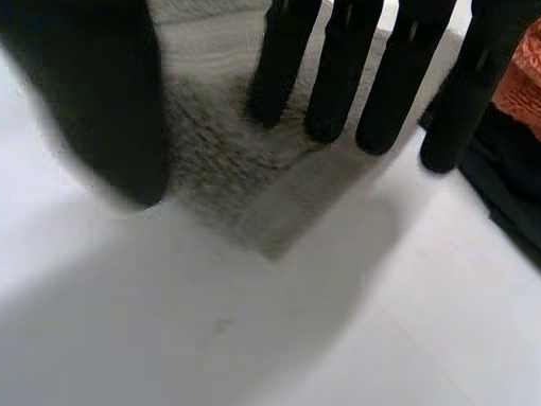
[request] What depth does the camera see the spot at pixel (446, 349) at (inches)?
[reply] 6.1in.
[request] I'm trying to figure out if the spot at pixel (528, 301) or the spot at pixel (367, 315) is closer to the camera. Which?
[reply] The spot at pixel (367, 315).
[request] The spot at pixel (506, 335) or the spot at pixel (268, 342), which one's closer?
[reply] The spot at pixel (268, 342).
